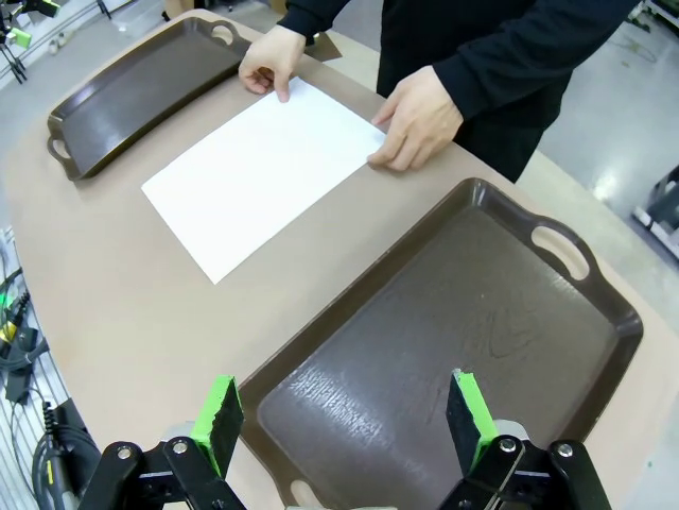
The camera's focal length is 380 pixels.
The picture puts the surface at column 482, row 423 at a depth of 10.1 cm.
The picture puts the surface at column 387, row 238 at a depth of 43.9 cm.
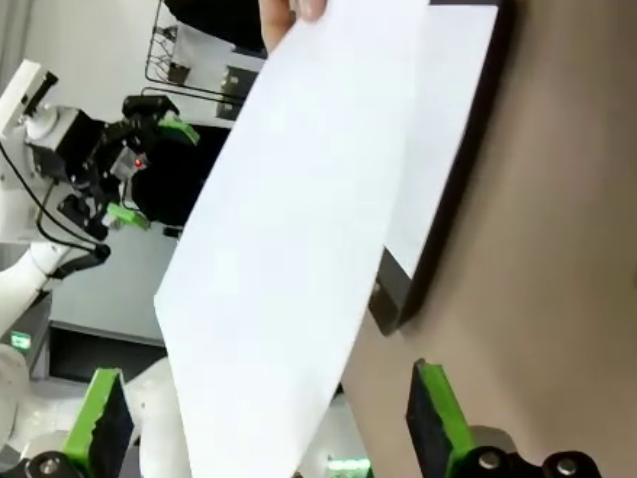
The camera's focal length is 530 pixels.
The picture puts the surface at column 158, row 385 at a depth of 82.1 cm.
The picture puts the surface at column 540, row 451 at a depth of 33.4 cm.
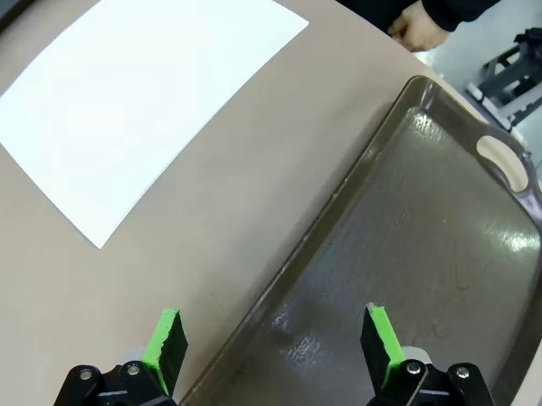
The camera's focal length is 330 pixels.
The picture puts the surface at column 28, row 32 at a depth of 26.9 cm.
The picture puts the surface at column 36, row 174 at a depth of 24.0 cm.
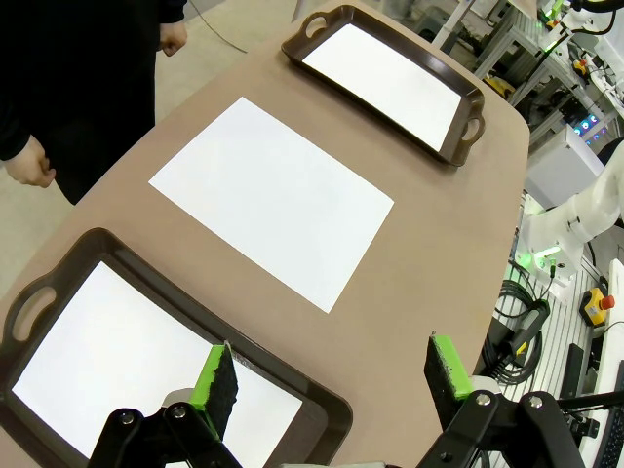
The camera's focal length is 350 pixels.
The picture puts the surface at column 74, row 287 at a depth of 35.8 cm.
The picture puts the surface at column 314, row 180 at a depth of 51.2 cm.
